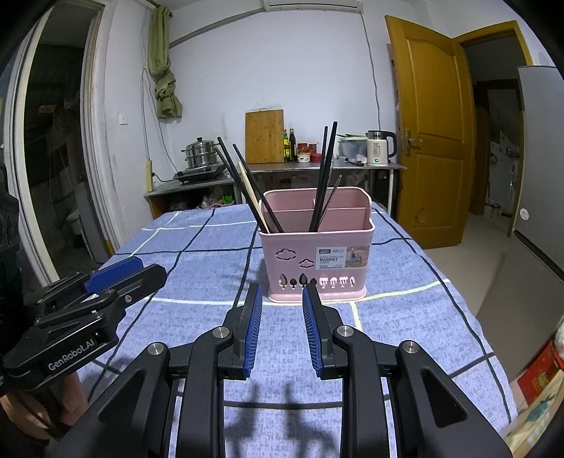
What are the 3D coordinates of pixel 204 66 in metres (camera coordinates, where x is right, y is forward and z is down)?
(-0.639, 1.330, -1.450)

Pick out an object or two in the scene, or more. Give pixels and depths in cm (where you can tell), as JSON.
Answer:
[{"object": "kettle", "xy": [379, 148], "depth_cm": 118.4}, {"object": "steel counter", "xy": [355, 165], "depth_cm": 127.7}, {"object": "box", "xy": [539, 373]}, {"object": "cutting board", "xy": [264, 135], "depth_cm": 156.1}, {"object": "orange door", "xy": [429, 130], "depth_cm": 115.8}, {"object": "pink utensil basket", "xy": [313, 260], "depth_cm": 27.2}]

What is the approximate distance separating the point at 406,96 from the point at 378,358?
5.485ft

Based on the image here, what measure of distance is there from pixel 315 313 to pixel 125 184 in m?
1.52

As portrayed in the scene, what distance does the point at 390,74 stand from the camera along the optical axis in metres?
1.27

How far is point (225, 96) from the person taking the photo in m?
1.47

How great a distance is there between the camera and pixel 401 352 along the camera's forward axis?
0.203ft

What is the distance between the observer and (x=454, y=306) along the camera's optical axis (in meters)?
0.23

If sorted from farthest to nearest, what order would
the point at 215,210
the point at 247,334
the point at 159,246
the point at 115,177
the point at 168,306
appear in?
the point at 115,177 > the point at 215,210 > the point at 159,246 > the point at 168,306 > the point at 247,334

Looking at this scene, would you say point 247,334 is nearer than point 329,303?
Yes

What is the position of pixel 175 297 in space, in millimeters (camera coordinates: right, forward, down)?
(-177, 326, 101)

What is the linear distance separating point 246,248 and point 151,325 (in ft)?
0.80

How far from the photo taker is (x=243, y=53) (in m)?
1.29

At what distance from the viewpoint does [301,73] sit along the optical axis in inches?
53.59

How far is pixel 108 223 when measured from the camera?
111.1cm

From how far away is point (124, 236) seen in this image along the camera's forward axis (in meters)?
1.19

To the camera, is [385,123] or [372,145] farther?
[385,123]

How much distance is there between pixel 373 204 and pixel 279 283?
0.48 m
